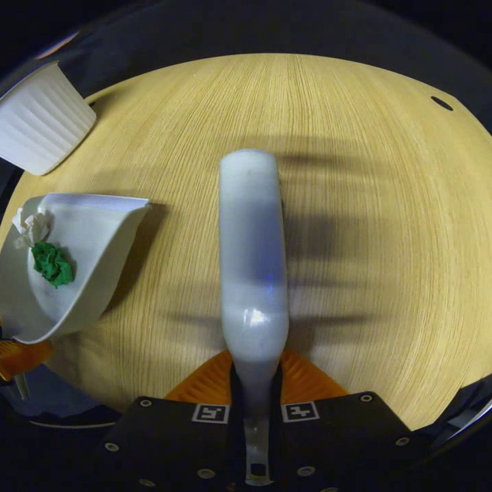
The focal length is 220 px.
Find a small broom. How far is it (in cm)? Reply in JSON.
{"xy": [252, 260], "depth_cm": 10.7}
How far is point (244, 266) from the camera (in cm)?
10.6
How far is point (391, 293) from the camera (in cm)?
15.2
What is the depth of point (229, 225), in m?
0.11
